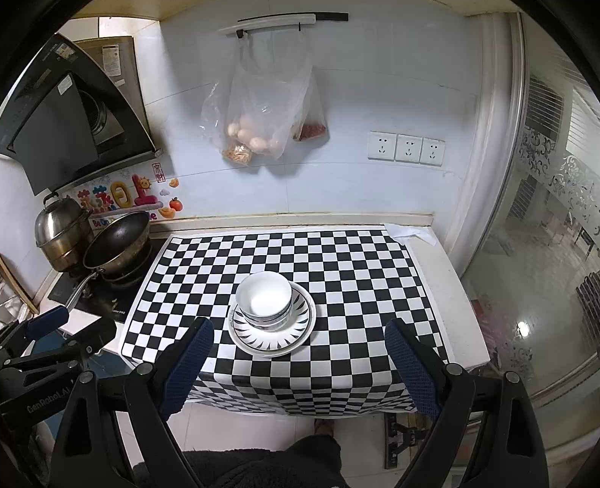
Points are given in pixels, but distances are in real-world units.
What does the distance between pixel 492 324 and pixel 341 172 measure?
69.4 cm

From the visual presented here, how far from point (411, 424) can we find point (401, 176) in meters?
1.104

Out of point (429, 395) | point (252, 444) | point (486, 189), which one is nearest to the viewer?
point (429, 395)

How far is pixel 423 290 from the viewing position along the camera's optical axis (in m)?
0.577

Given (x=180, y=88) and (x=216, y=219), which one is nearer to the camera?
(x=180, y=88)

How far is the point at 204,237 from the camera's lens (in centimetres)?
82.3

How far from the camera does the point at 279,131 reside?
1.838 ft

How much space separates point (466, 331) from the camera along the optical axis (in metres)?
0.459

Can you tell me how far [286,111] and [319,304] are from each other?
497mm

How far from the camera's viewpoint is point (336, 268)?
66.4cm

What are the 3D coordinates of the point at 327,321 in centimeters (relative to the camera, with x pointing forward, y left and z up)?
(53.3, -6.5, -18.4)

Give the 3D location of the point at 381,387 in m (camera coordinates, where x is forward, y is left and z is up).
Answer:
(0.407, -0.175, -0.304)

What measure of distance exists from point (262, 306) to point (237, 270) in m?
0.248

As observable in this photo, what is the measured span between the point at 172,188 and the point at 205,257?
302 millimetres

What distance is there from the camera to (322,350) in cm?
47.3

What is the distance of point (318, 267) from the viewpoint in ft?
2.214

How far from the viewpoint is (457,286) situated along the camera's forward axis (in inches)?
22.55

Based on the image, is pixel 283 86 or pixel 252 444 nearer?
pixel 283 86

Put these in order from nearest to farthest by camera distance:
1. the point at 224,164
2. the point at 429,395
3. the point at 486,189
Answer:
the point at 429,395, the point at 486,189, the point at 224,164

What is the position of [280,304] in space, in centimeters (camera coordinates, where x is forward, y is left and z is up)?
(46.1, 4.0, -12.3)

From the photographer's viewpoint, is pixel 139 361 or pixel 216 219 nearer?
pixel 139 361

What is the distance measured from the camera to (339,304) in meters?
0.568

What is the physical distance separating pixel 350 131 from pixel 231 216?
51.2 cm
